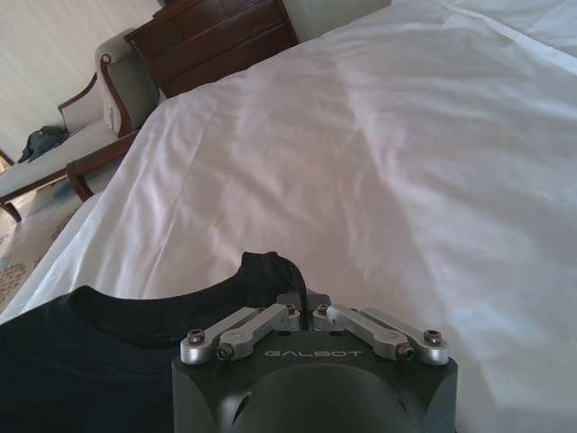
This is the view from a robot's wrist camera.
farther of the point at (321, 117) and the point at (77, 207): The point at (77, 207).
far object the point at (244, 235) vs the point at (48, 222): The point at (48, 222).
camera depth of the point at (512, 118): 19.0 in.
